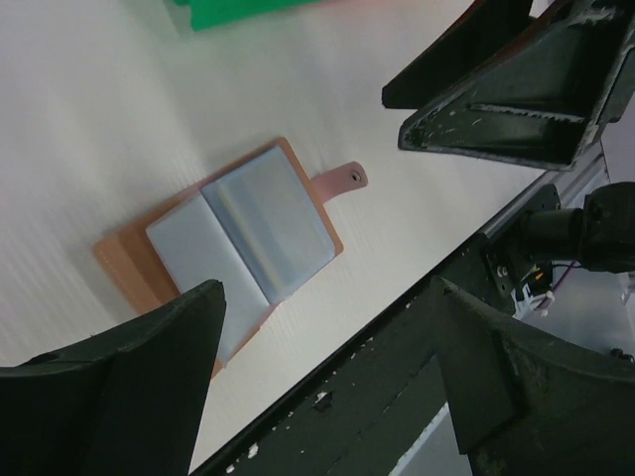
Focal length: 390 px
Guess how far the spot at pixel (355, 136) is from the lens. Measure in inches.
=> 13.4 inches
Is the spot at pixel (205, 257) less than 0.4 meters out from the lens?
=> yes
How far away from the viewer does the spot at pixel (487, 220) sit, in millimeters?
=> 460 millimeters
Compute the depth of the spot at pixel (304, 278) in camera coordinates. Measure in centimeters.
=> 29.0 centimeters
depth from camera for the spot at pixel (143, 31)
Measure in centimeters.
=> 24.0 centimeters
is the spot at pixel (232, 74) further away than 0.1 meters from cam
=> yes
